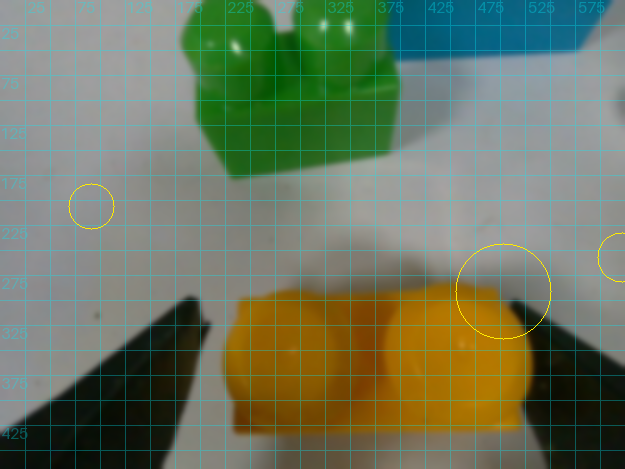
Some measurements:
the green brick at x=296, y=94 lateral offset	Left 1.5 centimeters
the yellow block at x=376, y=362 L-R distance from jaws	Right 0.3 centimeters
